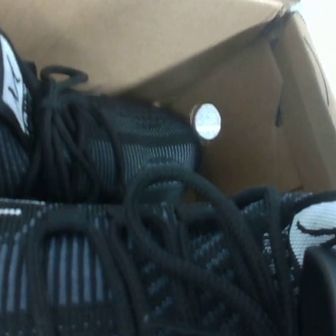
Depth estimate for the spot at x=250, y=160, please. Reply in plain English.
Measured from the camera, the spot at x=250, y=160 is 325mm away.

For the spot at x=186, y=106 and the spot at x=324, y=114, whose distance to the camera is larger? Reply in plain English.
Of the spot at x=186, y=106 and the spot at x=324, y=114, the more remote from the camera is the spot at x=186, y=106.

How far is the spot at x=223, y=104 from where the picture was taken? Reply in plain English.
The spot at x=223, y=104 has a depth from the camera of 340mm.

